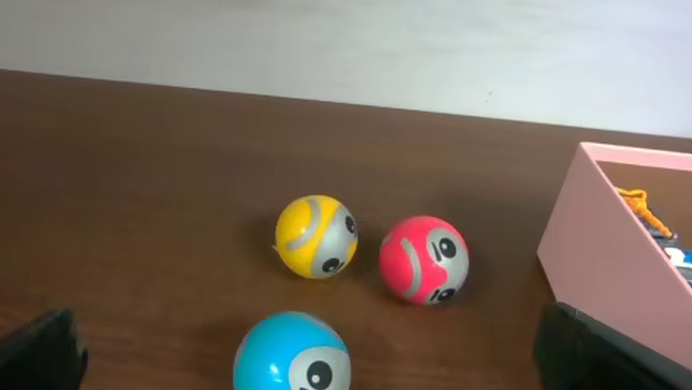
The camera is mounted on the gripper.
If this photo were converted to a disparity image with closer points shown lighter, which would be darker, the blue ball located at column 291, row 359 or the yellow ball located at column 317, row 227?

the yellow ball

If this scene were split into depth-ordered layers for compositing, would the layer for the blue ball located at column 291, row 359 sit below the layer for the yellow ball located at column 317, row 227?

no

